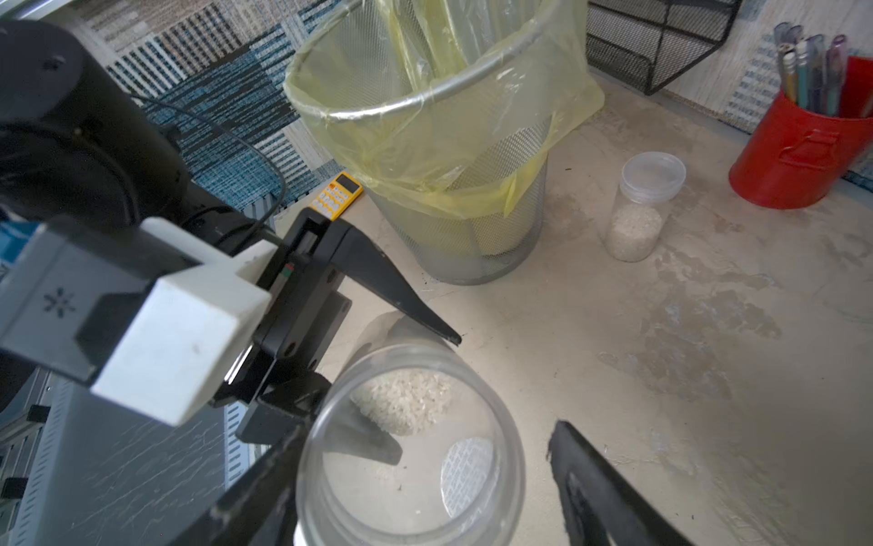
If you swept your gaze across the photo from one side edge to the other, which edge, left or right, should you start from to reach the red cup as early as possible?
right
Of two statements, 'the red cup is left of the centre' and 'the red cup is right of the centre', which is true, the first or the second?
the second
